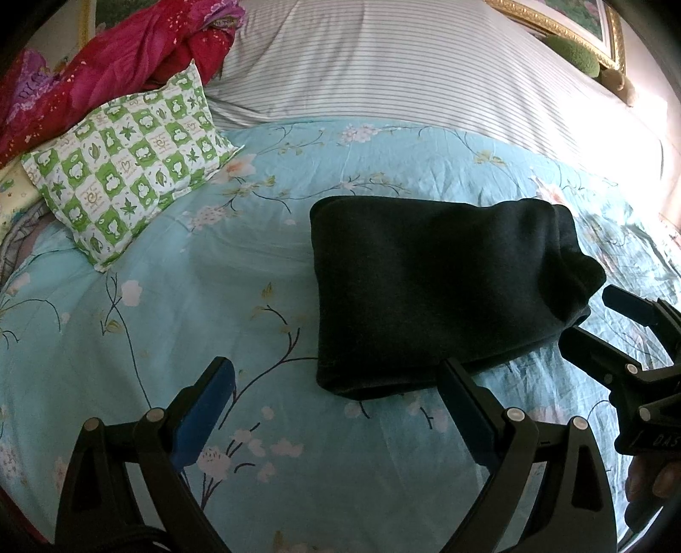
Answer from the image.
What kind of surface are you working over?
You are working over a bed covered with a light blue floral sheet.

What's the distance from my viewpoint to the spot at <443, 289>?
Its depth is about 5.8 in.

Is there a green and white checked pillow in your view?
Yes, there is.

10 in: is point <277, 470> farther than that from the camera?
No.

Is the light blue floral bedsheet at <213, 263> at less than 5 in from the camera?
No.

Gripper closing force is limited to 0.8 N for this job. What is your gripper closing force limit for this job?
The gripper closing force limit is 0.8 N.

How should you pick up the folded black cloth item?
Pinch it gently but firmly through all its layers so it doesn't unfold as you lift it.

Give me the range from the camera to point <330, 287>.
I'd say 5.9 in.

